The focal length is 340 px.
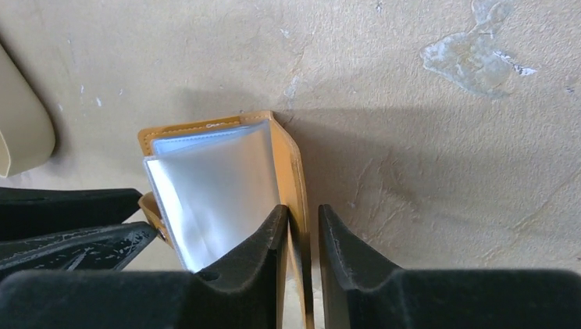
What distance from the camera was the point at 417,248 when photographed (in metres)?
0.16

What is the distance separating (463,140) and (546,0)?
0.169 feet

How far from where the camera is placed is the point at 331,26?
5.70 inches

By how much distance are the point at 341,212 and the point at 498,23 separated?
109 mm

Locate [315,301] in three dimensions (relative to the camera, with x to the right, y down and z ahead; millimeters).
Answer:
(16, 90, 219)

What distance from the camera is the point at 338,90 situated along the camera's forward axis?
0.15m

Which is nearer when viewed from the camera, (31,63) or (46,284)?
(46,284)

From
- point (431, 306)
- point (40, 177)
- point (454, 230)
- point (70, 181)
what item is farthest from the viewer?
point (40, 177)

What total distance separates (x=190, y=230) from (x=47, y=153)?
0.869 feet

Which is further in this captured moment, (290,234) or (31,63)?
(31,63)

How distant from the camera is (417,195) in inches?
5.94

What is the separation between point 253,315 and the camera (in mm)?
58

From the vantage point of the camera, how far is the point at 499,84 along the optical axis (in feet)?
0.39

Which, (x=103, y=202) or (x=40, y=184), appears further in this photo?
(x=40, y=184)

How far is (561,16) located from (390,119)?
0.07m

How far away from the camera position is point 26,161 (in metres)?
0.33

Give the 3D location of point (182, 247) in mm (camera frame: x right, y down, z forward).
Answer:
(-55, 42, 174)

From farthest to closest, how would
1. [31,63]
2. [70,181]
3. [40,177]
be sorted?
[40,177] > [70,181] > [31,63]

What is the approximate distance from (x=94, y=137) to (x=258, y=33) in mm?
212

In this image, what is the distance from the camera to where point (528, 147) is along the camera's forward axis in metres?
0.12

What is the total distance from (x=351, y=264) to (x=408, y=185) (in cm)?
8.3

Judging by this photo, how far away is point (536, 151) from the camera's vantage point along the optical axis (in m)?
0.12

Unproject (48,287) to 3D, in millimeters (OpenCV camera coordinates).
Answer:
(-24, 12, 34)
